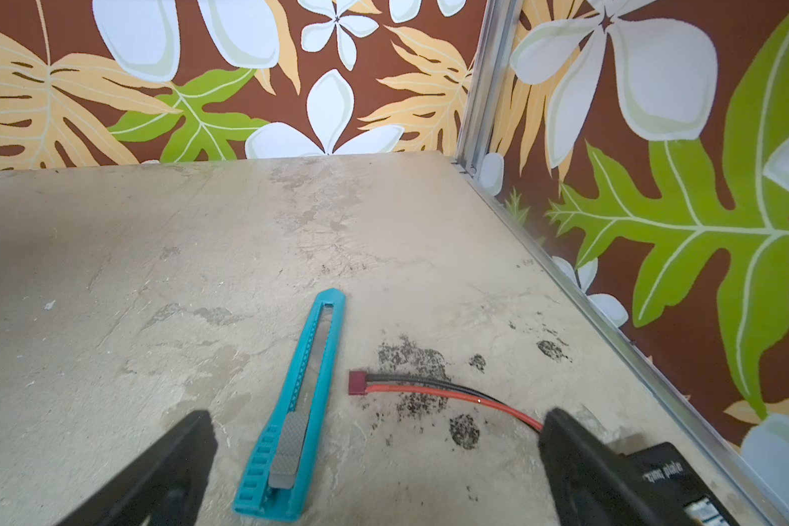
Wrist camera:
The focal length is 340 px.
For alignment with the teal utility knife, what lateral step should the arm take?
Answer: Left 4.9 cm.
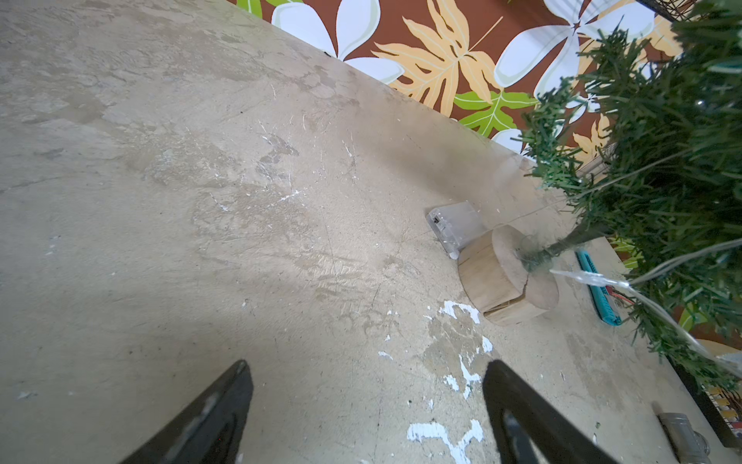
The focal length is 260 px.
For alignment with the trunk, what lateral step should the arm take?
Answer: Right 18.5 cm.
